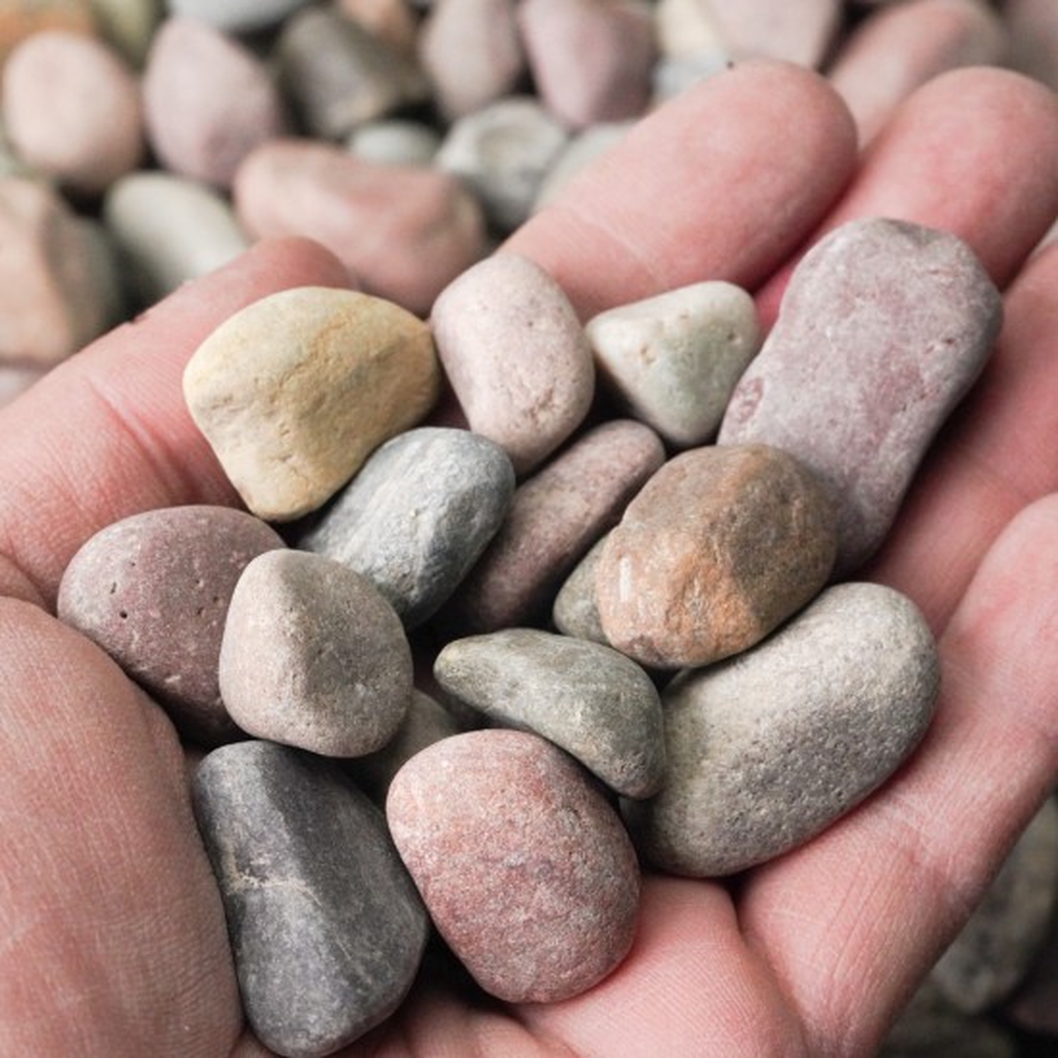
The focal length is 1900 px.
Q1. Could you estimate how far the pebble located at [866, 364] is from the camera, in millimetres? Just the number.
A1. 176

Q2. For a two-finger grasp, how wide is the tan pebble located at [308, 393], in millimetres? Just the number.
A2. 18

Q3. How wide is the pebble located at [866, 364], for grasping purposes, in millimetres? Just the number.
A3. 18

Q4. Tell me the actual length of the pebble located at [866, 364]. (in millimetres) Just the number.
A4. 33

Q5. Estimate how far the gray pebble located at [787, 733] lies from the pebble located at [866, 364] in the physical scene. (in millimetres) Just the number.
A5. 38

